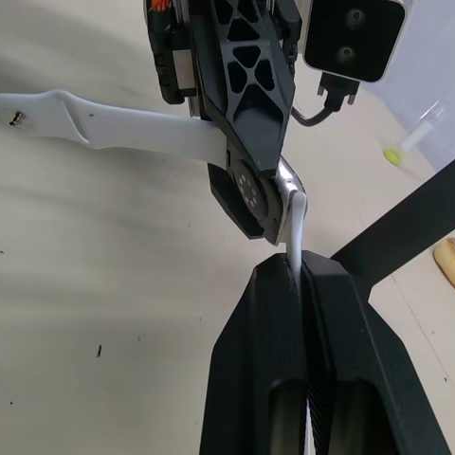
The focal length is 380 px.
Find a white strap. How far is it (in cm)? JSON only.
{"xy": [54, 114], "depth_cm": 12.1}
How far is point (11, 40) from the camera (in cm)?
26.5
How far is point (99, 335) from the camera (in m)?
0.171
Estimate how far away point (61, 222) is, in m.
0.196
